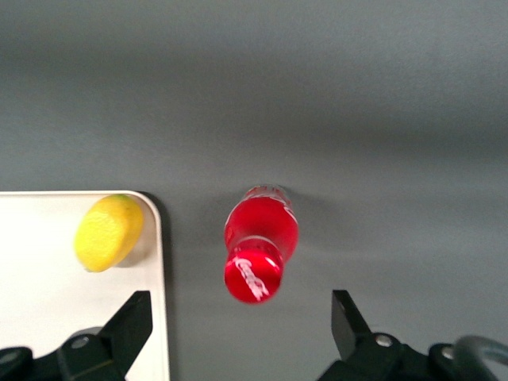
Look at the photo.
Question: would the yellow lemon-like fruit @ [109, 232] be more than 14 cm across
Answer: No

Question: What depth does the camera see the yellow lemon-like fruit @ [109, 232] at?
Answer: 10.5 in

